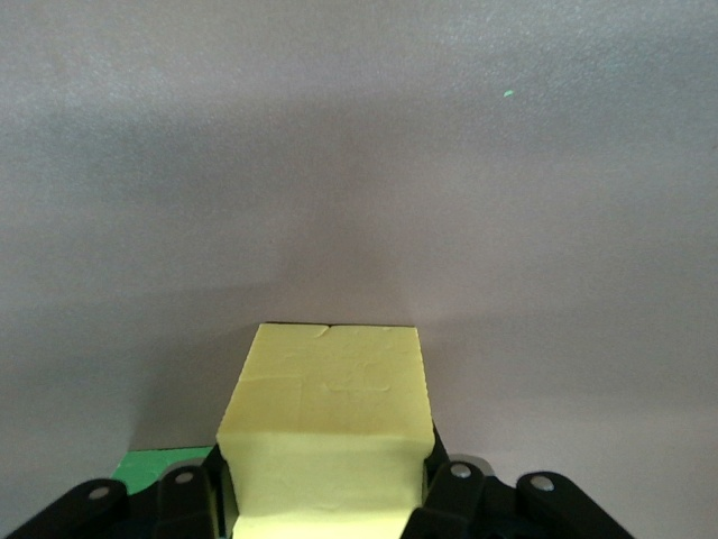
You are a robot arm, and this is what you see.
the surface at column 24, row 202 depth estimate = 15.8cm
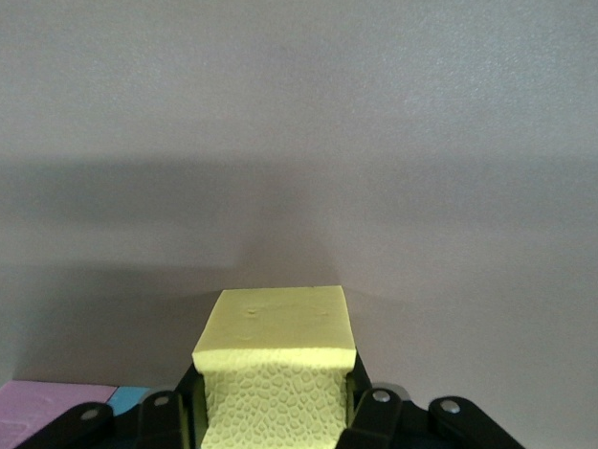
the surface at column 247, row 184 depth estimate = 17.2cm
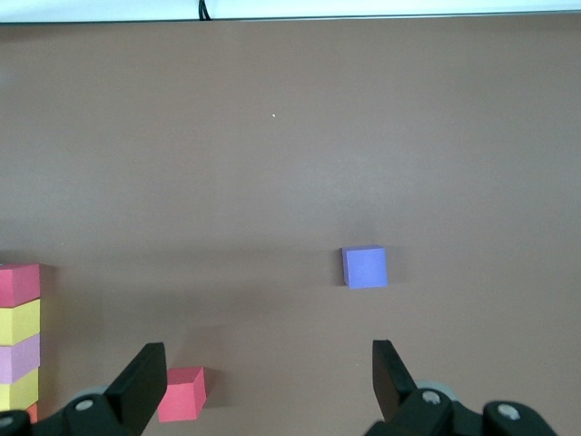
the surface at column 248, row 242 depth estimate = 60.5cm
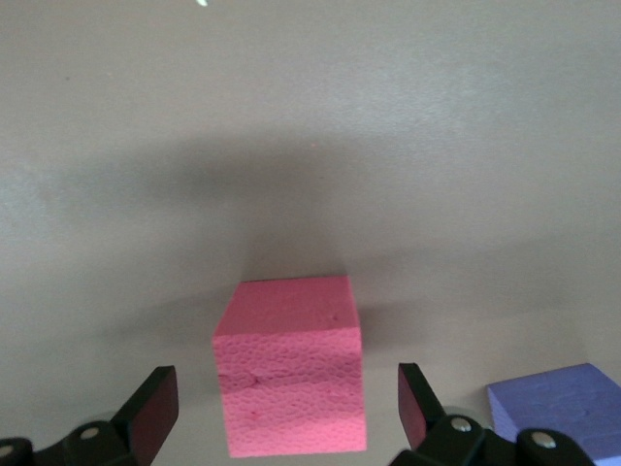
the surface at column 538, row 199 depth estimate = 19.2cm
